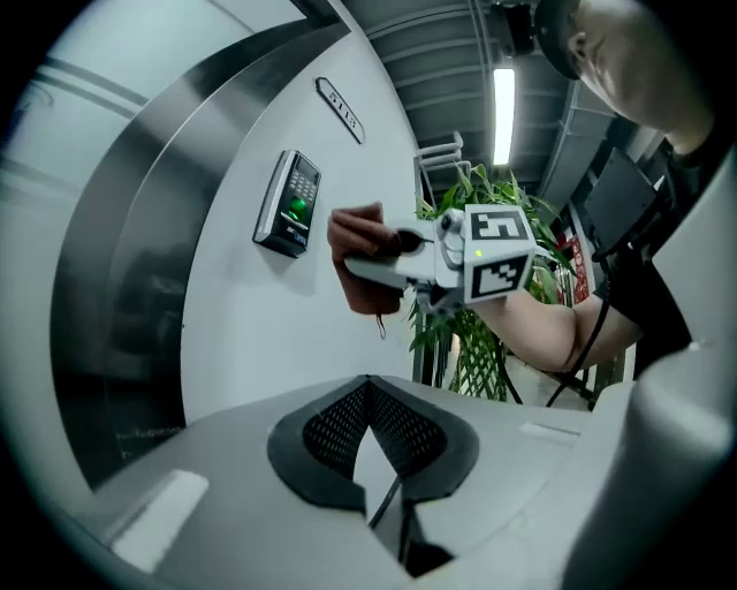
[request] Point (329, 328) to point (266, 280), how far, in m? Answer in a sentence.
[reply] Taking depth into account, point (329, 328) and point (266, 280) are 0.175 meters apart.
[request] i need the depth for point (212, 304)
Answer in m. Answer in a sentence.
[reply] The estimated depth of point (212, 304) from the camera is 0.177 meters.
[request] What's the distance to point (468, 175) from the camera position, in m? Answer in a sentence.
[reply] The camera sees point (468, 175) at a depth of 1.831 meters.
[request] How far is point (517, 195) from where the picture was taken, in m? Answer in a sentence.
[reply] The camera's distance to point (517, 195) comes out to 0.478 meters.
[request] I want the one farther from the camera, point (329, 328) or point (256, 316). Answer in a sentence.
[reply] Of point (329, 328) and point (256, 316), the one sitting further away is point (329, 328).
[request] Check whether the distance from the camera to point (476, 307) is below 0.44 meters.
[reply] yes
